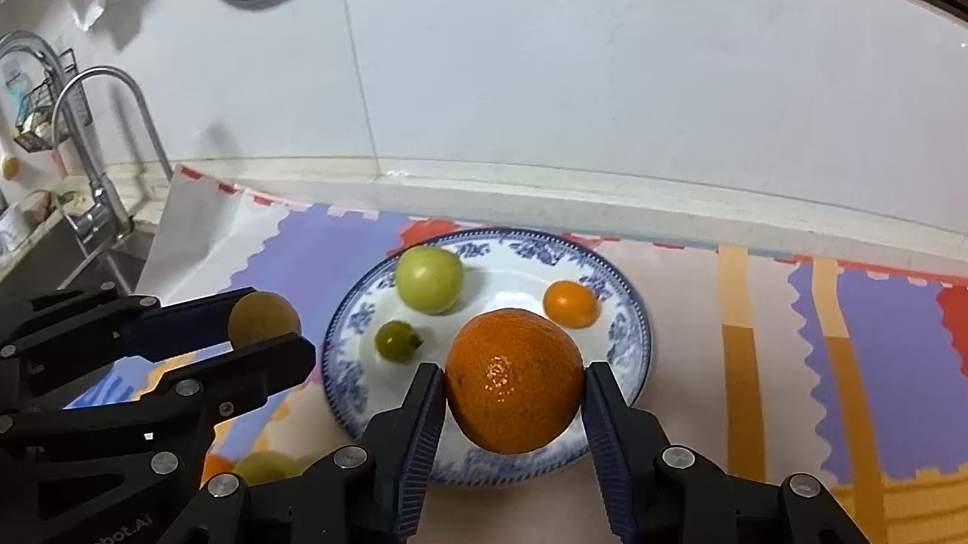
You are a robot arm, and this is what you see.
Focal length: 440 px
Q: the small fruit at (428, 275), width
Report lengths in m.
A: Around 0.048 metres, I'd say.
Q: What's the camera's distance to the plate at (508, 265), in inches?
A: The plate at (508, 265) sits about 13.6 inches away.
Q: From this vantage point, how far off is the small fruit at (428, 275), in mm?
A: Around 290 millimetres.
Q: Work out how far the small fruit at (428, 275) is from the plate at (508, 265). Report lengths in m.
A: Straight line: 0.076 metres.
